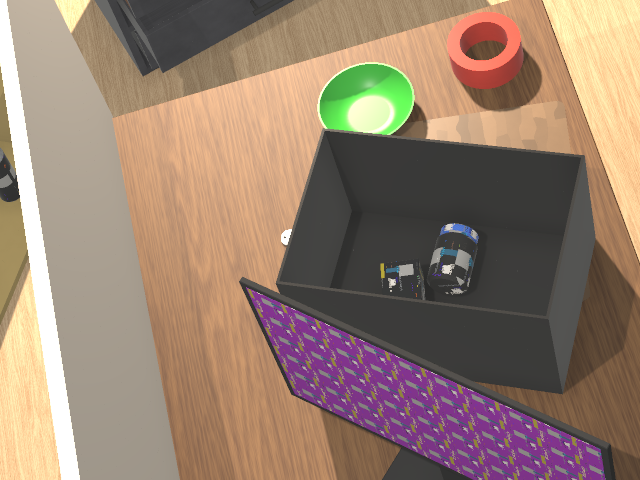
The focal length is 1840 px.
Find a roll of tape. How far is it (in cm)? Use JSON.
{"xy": [478, 33], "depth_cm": 292.8}
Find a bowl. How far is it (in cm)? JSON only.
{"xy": [366, 99], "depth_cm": 292.6}
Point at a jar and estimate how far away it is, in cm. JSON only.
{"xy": [453, 259], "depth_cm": 267.1}
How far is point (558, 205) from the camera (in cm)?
265.6
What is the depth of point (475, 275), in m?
2.720
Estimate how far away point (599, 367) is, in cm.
260.6
